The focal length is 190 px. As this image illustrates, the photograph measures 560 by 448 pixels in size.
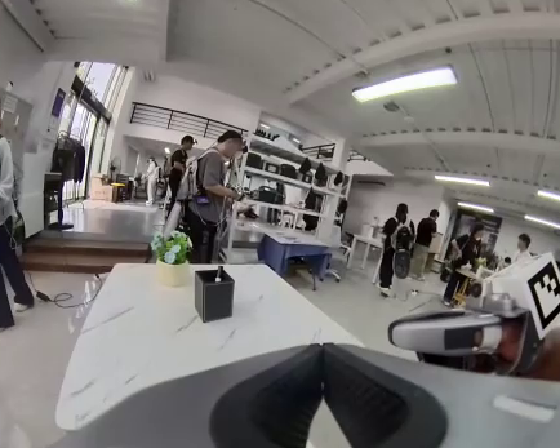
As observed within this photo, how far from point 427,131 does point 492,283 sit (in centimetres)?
380.6

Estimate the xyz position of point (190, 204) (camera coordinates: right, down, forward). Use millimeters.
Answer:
(-823, -187, 1765)

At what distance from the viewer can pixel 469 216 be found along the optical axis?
426.4 cm

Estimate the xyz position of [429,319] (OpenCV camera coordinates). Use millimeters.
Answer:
(157, 100, 153)

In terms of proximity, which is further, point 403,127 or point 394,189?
point 394,189

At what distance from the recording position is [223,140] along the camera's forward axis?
186.6cm

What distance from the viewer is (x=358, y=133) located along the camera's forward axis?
387.0 cm

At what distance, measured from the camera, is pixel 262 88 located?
2.96 metres

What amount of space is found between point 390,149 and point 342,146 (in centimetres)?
121.7

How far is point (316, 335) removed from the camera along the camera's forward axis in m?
0.50

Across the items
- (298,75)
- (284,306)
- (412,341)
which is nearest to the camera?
(412,341)

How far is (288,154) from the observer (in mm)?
3074

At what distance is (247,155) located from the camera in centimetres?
250.1

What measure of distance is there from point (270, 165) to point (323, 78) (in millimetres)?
1414

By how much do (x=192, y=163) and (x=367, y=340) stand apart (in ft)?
7.72

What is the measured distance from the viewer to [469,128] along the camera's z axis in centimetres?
202.2

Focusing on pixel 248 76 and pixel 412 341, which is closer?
pixel 412 341

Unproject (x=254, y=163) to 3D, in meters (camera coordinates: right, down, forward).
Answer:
(-0.357, -0.843, 2.712)

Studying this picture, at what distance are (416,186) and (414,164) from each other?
28.69 inches

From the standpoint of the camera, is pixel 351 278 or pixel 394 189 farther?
pixel 394 189

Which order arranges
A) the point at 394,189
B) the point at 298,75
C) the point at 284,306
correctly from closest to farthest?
the point at 284,306
the point at 298,75
the point at 394,189

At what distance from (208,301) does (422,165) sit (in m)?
5.61

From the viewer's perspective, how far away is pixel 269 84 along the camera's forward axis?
291.4cm
